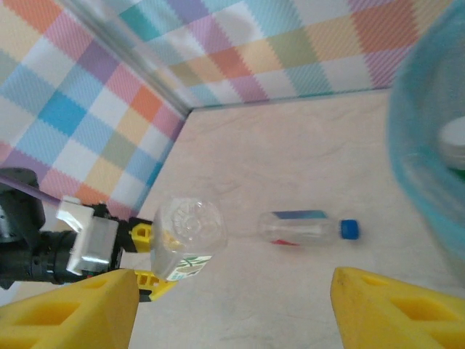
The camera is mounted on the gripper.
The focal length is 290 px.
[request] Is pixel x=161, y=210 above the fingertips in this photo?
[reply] Yes
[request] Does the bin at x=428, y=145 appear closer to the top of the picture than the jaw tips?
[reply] Yes
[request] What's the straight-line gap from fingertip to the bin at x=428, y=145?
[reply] Approx. 169 mm
